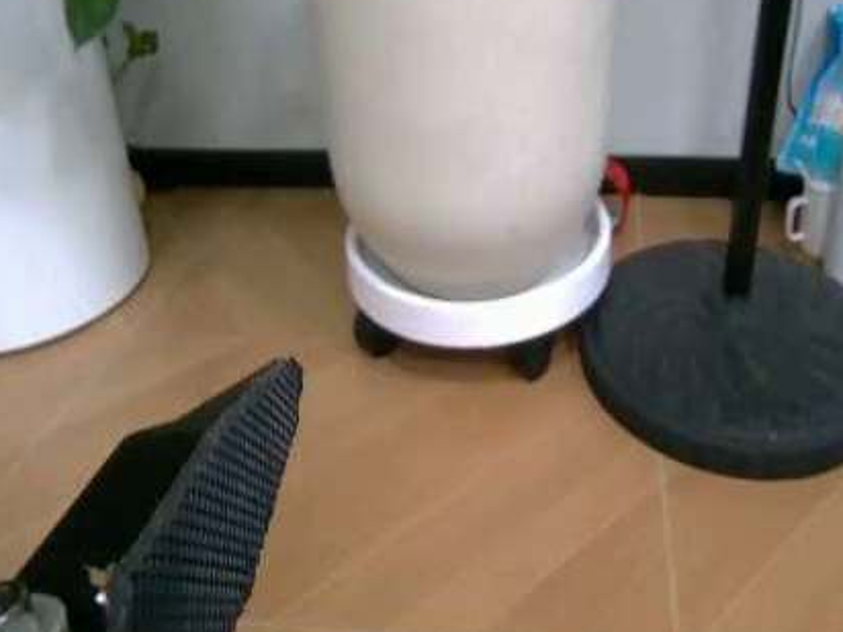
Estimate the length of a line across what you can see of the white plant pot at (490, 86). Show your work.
Actual size ≈ 35.8 cm
Opposite edges: (324, 86), (608, 86)
Size in the image = 608 - 324 = 284 px
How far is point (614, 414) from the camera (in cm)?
86.7
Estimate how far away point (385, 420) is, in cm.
88.6
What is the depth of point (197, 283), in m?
1.153
